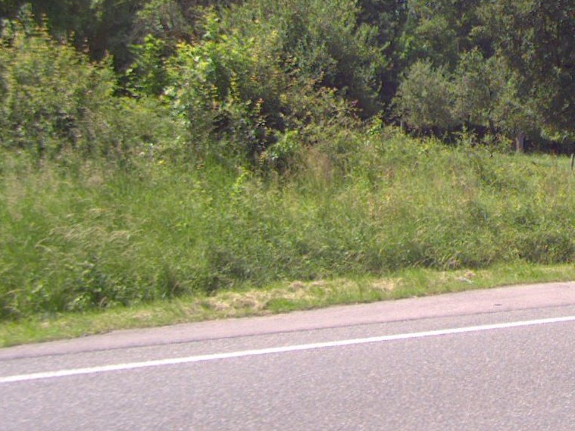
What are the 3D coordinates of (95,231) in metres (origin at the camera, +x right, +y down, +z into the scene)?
(-2.37, 0.18, 10.19)

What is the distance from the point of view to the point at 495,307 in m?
7.48

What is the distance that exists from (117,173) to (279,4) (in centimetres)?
1964

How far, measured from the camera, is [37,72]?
13.7 m

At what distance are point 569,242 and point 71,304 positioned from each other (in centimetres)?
912

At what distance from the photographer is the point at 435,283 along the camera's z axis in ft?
30.0

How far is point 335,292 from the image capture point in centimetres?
837

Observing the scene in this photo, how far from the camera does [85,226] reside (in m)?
10.5

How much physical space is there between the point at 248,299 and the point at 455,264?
487 cm

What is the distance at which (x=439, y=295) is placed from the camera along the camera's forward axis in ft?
27.4

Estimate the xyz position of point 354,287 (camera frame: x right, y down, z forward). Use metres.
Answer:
(0.80, 0.80, 8.69)

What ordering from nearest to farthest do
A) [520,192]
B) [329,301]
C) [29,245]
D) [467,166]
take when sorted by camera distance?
[329,301]
[29,245]
[520,192]
[467,166]

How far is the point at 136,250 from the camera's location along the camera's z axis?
10517 millimetres

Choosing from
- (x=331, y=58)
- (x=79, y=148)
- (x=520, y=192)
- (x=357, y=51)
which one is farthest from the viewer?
(x=357, y=51)

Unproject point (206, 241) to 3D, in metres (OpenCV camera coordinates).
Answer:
(-1.10, 0.35, 11.12)

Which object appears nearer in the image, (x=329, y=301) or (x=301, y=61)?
(x=329, y=301)

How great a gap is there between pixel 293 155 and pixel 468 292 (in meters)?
6.69

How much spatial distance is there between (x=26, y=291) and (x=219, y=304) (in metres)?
2.90

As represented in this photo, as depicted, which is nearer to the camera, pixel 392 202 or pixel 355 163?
pixel 392 202

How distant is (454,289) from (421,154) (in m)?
7.52

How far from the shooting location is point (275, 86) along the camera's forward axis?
52.9 feet

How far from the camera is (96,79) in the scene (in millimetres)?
13685

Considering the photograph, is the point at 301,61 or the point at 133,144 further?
the point at 301,61
